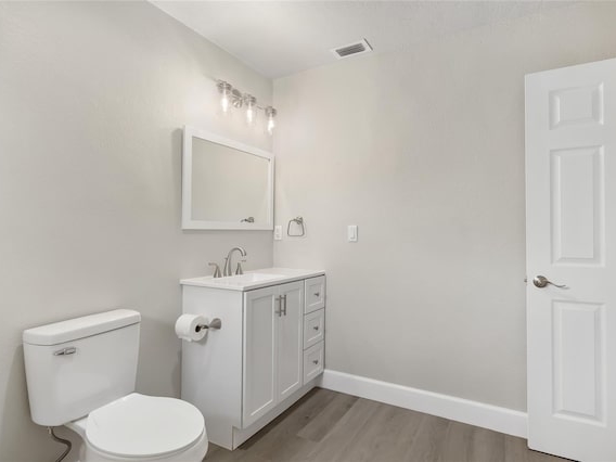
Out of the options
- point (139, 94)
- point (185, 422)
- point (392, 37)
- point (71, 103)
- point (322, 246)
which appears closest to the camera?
point (185, 422)

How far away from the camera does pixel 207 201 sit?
2.30 meters

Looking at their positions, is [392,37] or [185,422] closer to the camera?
[185,422]

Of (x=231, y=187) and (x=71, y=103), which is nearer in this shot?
(x=71, y=103)

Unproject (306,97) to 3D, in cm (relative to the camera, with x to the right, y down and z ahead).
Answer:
(-1, -105, 277)

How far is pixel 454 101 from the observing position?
2.21 m

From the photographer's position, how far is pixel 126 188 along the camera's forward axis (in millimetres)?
1842

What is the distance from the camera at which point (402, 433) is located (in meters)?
2.03

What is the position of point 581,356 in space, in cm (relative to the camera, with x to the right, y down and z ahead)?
(137, 63, 174)

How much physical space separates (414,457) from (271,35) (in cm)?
258

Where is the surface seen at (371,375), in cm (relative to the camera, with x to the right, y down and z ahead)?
(45, 102, 248)

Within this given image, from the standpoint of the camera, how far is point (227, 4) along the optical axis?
1.97 meters

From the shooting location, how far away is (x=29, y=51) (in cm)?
148

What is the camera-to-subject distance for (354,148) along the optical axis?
256 centimetres

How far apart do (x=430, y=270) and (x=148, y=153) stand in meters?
1.83

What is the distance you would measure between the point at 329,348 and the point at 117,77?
2.17 meters

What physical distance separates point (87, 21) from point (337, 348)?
2.42 m

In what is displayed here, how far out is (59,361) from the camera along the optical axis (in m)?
1.40

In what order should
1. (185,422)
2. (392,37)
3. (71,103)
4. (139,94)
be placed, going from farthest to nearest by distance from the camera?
(392,37)
(139,94)
(71,103)
(185,422)

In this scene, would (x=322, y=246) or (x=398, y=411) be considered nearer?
(x=398, y=411)

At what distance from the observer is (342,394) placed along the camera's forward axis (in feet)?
8.31

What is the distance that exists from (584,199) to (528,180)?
0.86 ft

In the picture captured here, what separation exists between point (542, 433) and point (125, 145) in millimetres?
2630
